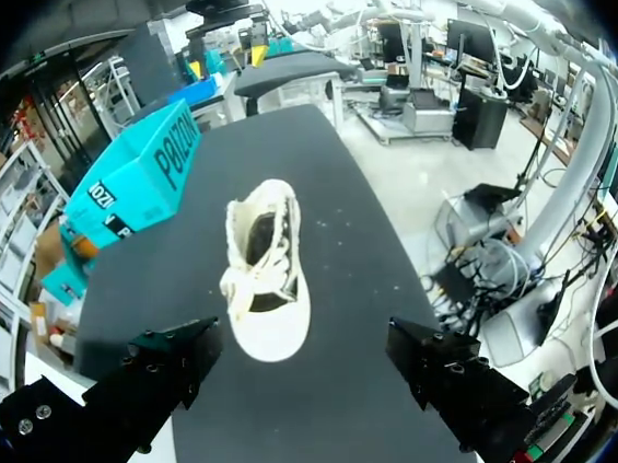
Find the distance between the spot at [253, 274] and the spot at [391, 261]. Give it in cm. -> 18.7
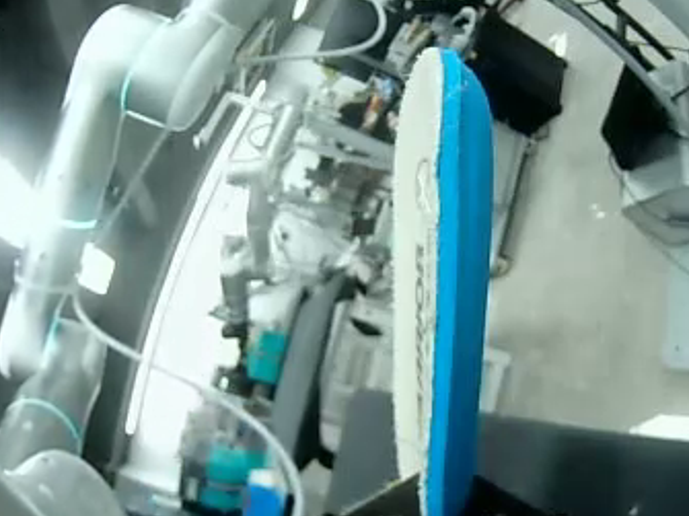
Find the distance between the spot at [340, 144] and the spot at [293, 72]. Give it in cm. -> 361.9
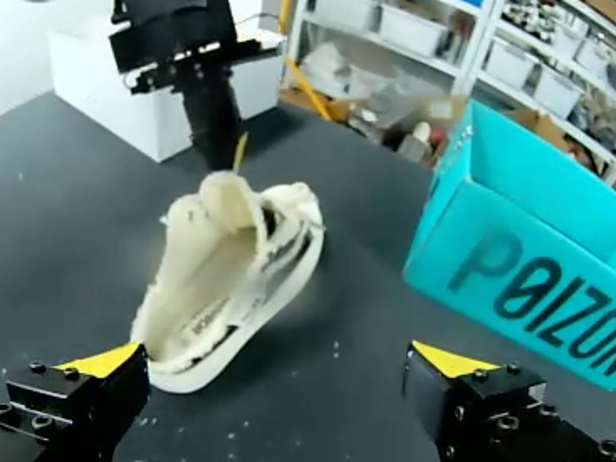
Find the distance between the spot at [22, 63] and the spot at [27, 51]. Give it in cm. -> 5.3
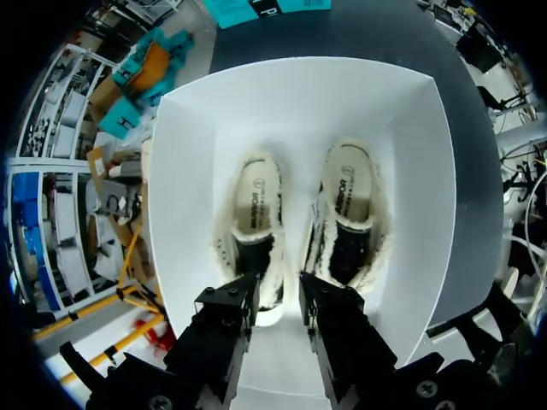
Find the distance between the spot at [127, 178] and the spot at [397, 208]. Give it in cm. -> 164.1
